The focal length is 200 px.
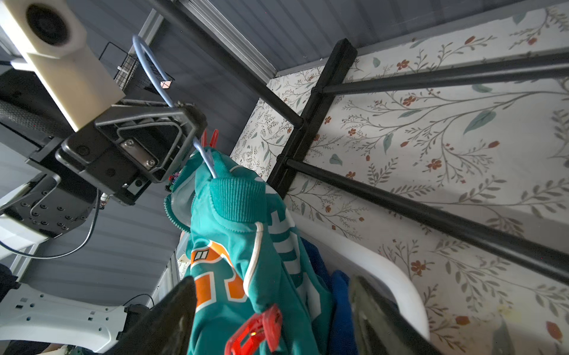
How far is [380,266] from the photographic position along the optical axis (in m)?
0.14

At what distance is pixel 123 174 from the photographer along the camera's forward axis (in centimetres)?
17.2

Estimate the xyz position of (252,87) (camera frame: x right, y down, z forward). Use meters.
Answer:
(-0.039, -0.140, 0.345)

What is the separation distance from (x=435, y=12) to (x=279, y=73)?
494mm

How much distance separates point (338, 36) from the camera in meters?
0.47

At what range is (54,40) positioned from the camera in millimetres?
133

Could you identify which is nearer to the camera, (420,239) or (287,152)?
(420,239)

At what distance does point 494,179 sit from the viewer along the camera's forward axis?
0.641 ft

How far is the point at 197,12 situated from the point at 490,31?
69.2 cm

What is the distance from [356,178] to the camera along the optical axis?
0.31 metres

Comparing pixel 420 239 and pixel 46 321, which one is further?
pixel 46 321

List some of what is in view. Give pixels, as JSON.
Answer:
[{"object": "red clothespin", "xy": [214, 137]}]

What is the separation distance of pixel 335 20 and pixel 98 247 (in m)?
0.90

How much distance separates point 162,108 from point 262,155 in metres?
0.42

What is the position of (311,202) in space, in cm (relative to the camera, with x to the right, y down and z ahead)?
(6.4, 4.7, 35.5)

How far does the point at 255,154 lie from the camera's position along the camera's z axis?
58.9cm

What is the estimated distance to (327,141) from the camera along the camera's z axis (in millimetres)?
387

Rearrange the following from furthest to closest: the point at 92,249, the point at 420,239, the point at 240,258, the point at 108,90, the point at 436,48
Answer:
the point at 92,249, the point at 436,48, the point at 420,239, the point at 108,90, the point at 240,258
